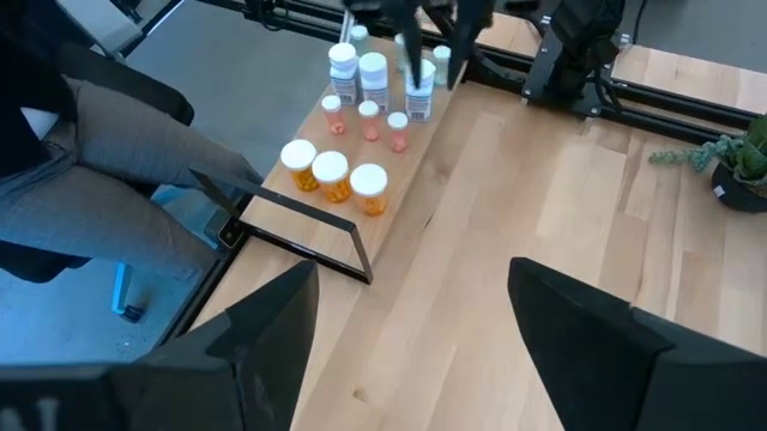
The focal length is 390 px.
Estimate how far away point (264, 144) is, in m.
1.73
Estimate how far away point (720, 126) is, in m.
0.60
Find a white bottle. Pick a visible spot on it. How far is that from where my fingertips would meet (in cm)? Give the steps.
Where the fingertips would meet: at (421, 279), depth ≈ 10.9 cm
White bottle: at (342, 54), depth ≈ 55.9 cm
Ahead = object depth - fingertip depth = 55.9 - 10.9 = 45.0 cm
Right of the fingertips ≈ -7.1 cm
Down from the fingertips ≈ -24.8 cm
Straight-line distance = sqrt(ahead^2 + right^2 + down^2) = sqrt(45.0^2 + (-7.1)^2 + (-24.8)^2) = 51.9 cm
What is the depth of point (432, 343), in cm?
49.2
